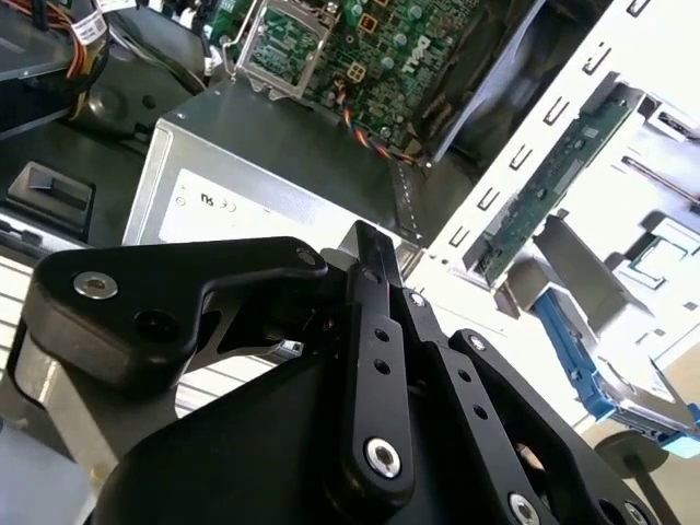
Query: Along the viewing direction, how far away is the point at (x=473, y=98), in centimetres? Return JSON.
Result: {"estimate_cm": 18.6}
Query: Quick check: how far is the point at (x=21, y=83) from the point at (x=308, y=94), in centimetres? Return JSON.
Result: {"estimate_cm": 17.6}
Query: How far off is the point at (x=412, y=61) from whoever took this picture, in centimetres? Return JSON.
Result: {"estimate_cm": 30.8}
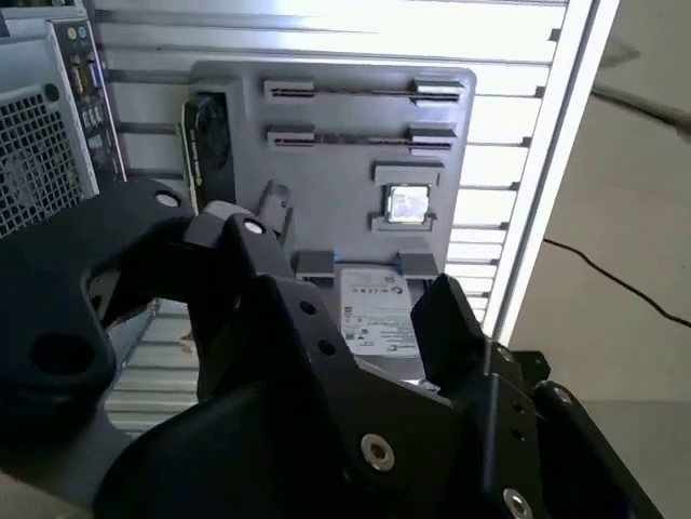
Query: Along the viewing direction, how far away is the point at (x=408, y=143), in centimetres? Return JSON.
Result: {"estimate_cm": 34.2}
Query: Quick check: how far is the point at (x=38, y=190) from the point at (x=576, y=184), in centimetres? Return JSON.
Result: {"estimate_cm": 129.9}
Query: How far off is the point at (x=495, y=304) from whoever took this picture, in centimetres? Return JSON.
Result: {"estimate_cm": 44.2}
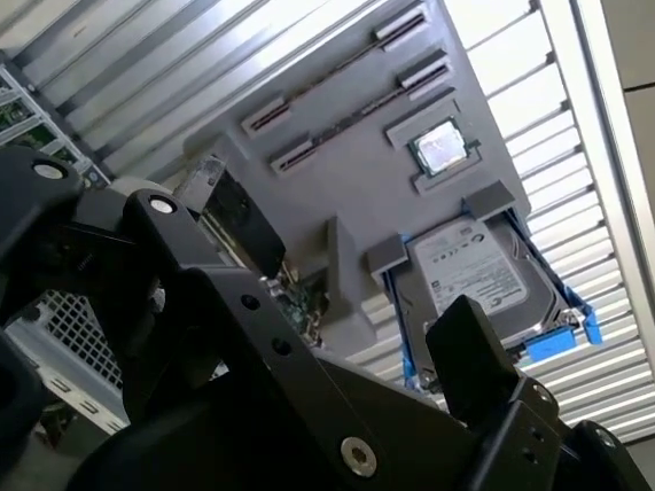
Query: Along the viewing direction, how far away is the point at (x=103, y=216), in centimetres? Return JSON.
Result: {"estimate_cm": 9.4}
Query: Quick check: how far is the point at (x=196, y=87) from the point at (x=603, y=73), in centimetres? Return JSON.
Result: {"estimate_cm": 30.0}
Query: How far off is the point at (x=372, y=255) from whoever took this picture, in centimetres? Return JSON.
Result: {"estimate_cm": 38.9}
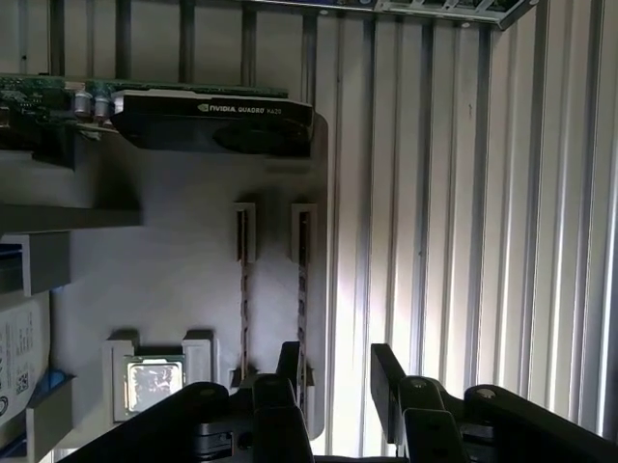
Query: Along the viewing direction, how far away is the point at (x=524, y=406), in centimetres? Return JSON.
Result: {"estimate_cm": 10.2}
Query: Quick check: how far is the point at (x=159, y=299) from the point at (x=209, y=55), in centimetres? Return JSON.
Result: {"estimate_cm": 15.7}
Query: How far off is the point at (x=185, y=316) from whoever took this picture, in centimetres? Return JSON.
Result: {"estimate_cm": 24.1}
